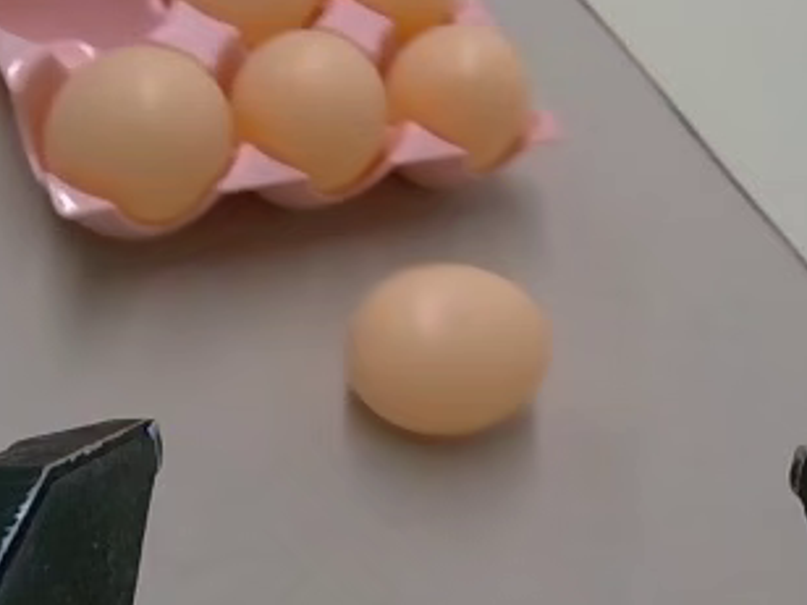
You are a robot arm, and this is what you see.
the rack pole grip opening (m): No rack pole in view.
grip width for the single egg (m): 0.046
